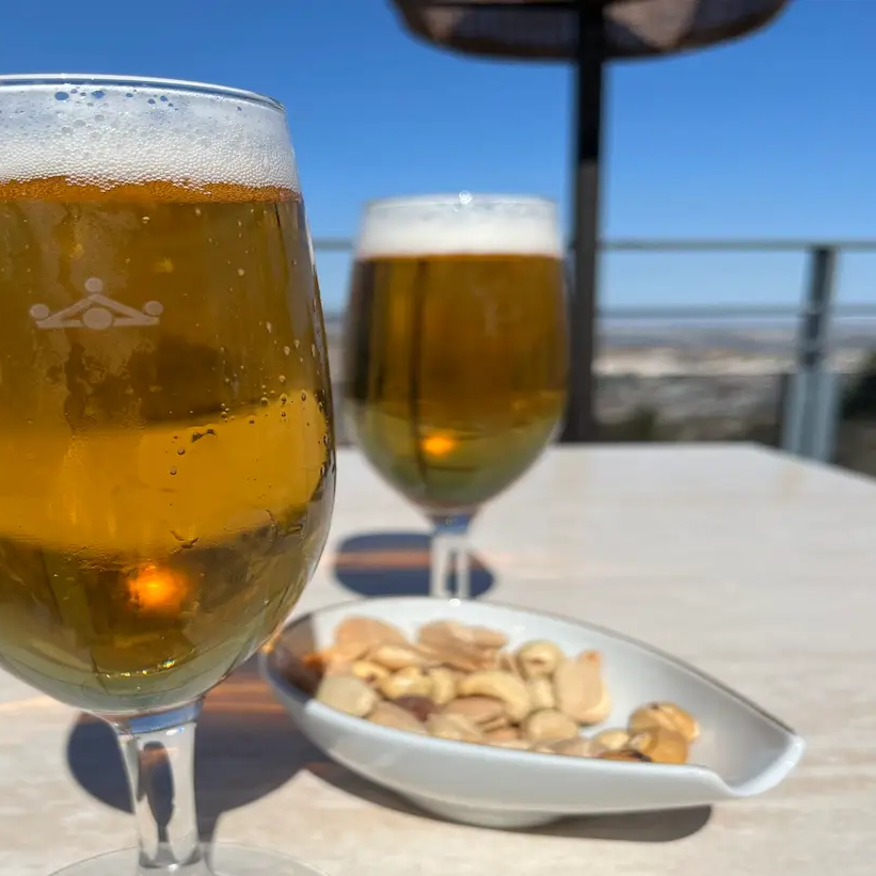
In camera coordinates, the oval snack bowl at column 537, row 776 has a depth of 34.2 centimeters.
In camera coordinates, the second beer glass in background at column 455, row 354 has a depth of 47.7 centimeters.
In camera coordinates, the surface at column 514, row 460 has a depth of 49.3 centimeters.
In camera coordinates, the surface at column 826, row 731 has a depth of 41.8 centimeters.
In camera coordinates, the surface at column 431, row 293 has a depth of 48.1 centimeters.
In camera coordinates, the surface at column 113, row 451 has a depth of 30.4 centimeters.
